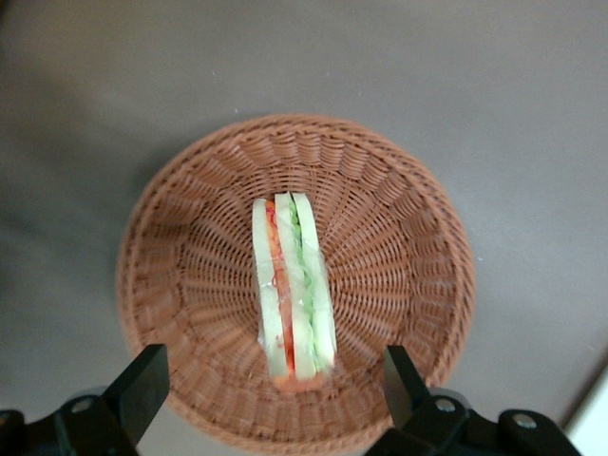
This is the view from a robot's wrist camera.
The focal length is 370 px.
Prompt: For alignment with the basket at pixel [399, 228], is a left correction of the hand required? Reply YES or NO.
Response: NO

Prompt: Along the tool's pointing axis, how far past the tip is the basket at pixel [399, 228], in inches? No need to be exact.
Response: 7 inches

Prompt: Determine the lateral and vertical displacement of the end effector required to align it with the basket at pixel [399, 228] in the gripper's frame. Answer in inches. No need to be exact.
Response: right by 4 inches and up by 1 inch

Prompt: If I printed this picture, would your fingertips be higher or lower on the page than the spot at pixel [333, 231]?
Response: lower

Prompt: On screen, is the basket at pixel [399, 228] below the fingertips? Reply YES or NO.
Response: NO

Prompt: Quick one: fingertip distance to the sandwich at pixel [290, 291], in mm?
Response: 97 millimetres

